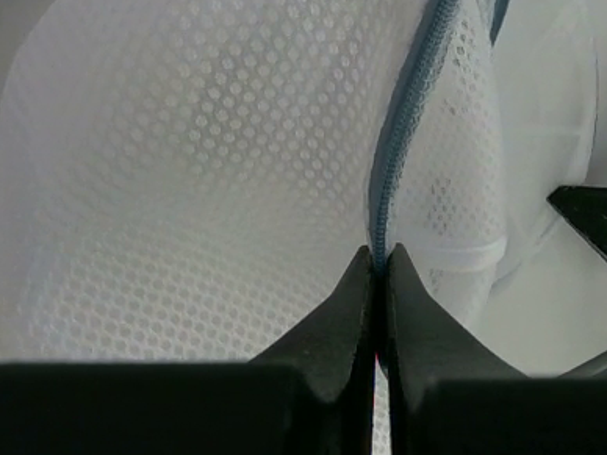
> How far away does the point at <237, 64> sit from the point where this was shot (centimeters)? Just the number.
13.9
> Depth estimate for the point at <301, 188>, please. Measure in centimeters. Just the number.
14.9
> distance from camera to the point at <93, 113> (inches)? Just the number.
5.8
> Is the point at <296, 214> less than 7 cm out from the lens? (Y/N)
N.
